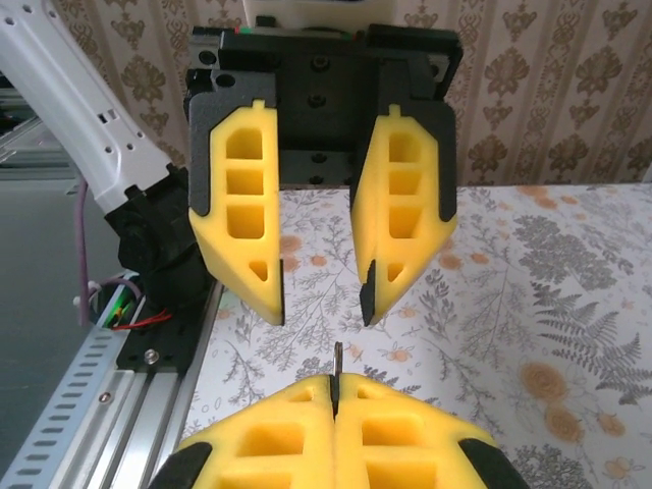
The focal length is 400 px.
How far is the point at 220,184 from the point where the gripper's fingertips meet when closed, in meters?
0.07

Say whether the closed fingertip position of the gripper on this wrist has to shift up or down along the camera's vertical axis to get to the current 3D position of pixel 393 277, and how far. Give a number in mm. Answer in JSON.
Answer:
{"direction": "up", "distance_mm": 25}

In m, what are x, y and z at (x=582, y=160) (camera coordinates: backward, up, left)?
(-0.702, 0.149, -0.451)

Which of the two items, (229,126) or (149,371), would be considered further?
(149,371)

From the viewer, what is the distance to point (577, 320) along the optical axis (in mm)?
419

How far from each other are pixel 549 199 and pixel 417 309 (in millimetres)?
330

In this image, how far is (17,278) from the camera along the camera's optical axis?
492 mm

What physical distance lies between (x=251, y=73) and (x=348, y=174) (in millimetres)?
64

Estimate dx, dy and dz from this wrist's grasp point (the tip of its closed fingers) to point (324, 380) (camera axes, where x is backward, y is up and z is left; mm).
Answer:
(7, 6, 2)

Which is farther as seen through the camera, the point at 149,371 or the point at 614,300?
the point at 614,300

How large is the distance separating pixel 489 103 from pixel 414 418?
673 mm

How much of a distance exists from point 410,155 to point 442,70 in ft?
0.14

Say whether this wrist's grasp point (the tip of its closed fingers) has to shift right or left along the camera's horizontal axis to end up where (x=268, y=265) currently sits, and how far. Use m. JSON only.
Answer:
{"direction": "left", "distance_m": 0.018}

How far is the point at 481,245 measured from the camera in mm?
524

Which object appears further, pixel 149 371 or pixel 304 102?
pixel 149 371

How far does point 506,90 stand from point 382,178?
0.62m

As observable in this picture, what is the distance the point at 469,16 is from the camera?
565 millimetres

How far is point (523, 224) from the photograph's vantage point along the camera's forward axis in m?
0.56

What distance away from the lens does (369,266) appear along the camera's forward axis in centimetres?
12.5

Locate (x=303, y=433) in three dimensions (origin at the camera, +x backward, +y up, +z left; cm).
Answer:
(-7.0, -3.3, 0.5)

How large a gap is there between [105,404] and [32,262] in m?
0.28

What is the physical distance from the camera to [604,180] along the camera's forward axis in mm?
727

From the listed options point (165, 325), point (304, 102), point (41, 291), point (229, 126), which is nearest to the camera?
point (229, 126)

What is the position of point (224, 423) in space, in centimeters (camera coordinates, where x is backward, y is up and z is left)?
(-7.1, -3.2, 1.9)

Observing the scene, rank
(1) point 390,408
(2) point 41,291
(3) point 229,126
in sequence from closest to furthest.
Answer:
(1) point 390,408
(3) point 229,126
(2) point 41,291

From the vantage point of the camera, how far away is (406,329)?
41.6cm

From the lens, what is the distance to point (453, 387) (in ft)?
1.18
